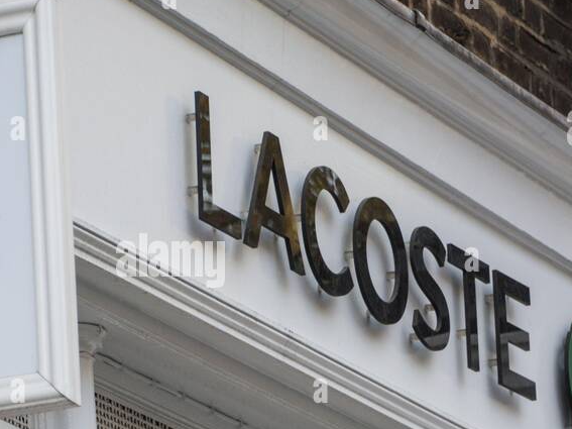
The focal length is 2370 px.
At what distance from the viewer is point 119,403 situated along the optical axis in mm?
8119

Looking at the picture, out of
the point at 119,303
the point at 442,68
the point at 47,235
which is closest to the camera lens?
the point at 47,235

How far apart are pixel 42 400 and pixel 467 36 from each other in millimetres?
5123

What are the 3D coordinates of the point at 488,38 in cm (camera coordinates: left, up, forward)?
(-86, 74, 1018)

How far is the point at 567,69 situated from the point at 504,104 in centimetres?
98

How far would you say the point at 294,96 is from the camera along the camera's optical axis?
28.7ft

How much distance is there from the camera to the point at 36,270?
17.5ft

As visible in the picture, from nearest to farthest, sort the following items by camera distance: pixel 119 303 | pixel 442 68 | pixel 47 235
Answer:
1. pixel 47 235
2. pixel 119 303
3. pixel 442 68

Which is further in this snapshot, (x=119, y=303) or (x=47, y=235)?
(x=119, y=303)

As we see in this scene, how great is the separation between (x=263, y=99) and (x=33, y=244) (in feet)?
10.9

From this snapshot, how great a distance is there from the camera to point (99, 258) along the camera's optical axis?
743cm

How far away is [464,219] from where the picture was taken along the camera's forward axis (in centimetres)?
962

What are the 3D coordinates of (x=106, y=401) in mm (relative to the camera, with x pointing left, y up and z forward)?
(611, -635, 8055)

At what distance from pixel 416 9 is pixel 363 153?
0.86 m

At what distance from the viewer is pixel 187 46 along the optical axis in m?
8.28

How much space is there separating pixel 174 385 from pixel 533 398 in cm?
205

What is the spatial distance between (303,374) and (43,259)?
3.12m

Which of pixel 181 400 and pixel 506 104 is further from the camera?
pixel 506 104

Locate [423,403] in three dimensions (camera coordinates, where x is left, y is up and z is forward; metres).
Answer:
(-0.52, -0.71, 9.00)

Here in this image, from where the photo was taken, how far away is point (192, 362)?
26.6ft

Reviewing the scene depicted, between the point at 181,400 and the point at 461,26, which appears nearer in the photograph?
the point at 181,400

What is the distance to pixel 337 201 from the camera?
8.72m

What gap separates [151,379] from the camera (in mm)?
8198
